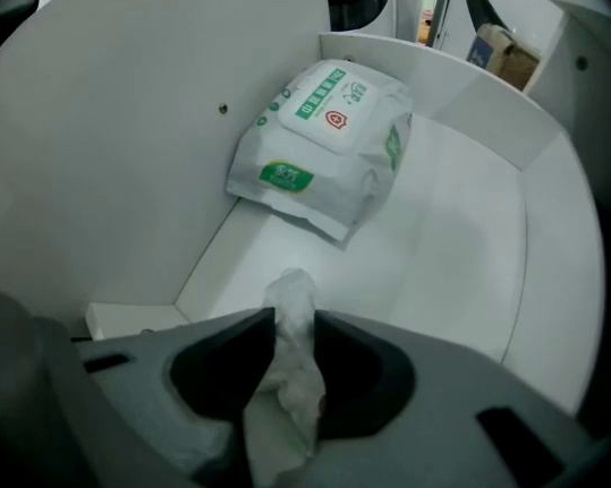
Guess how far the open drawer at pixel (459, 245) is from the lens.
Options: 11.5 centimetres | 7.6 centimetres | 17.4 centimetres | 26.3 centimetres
11.5 centimetres
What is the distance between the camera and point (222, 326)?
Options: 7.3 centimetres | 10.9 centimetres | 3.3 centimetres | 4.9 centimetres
7.3 centimetres
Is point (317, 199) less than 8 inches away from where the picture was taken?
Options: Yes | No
Yes
